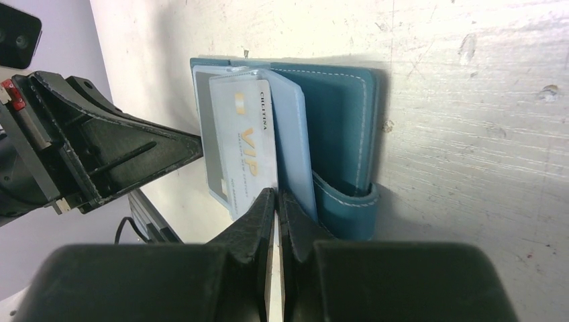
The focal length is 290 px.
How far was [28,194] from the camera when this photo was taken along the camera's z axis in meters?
0.21

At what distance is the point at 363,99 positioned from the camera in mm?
100

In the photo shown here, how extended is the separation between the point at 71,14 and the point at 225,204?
0.59 metres

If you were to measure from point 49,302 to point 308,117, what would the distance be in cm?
10.8

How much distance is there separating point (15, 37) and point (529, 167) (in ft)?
0.99

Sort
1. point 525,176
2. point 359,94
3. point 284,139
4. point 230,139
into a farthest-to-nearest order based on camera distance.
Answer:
point 230,139
point 284,139
point 359,94
point 525,176

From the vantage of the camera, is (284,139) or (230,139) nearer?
(284,139)

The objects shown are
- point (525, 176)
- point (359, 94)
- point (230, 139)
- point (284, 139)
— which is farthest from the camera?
point (230, 139)

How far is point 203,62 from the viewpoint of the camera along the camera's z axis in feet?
0.66

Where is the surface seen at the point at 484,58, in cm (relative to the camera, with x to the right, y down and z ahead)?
(5.2, -2.6, 7.4)

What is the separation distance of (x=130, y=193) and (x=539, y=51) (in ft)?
2.37

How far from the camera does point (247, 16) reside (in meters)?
0.15

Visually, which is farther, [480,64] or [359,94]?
[359,94]

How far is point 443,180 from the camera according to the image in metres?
0.09

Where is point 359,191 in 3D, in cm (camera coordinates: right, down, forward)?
(2.9, 1.2, 11.1)

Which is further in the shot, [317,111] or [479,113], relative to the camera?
[317,111]

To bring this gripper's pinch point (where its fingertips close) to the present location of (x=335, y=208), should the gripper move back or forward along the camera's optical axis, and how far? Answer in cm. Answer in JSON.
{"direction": "back", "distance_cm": 3.8}

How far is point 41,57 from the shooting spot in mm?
536

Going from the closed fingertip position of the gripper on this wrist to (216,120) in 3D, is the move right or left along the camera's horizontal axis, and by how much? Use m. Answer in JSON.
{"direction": "left", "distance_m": 0.038}

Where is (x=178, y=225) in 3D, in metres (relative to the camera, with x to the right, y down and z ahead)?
(-0.136, 0.086, 0.382)

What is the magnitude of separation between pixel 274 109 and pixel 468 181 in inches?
3.04

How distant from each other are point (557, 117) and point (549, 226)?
2.7 centimetres

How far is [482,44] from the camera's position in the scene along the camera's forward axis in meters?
0.07

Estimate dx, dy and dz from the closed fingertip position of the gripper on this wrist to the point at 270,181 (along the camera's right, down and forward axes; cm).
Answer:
(-0.3, -0.8, -0.5)

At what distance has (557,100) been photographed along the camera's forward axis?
0.213ft

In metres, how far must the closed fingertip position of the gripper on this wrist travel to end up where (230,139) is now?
0.05

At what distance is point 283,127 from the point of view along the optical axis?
0.12 m
